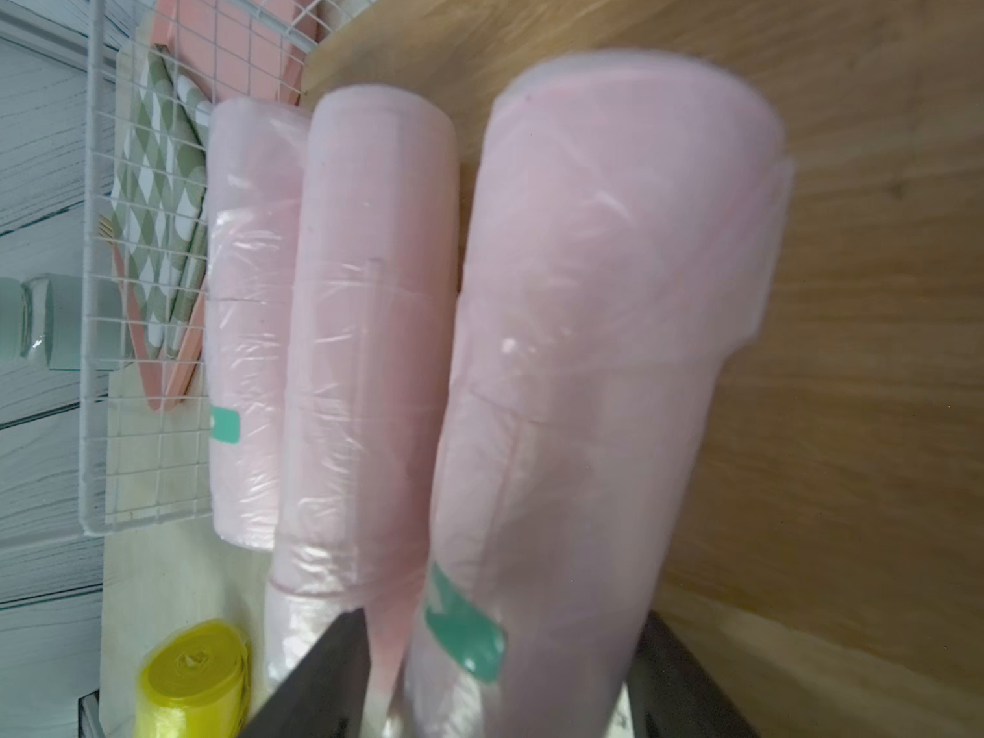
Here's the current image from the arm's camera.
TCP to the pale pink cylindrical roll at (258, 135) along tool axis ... 8 cm
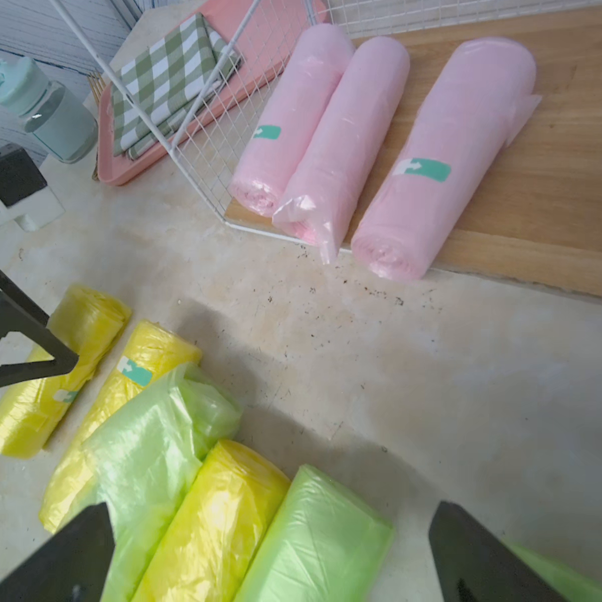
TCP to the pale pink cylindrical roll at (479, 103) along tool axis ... 14 cm
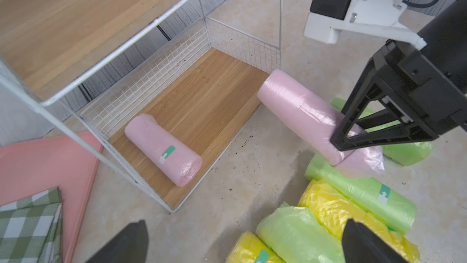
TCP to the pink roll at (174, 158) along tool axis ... 18 cm
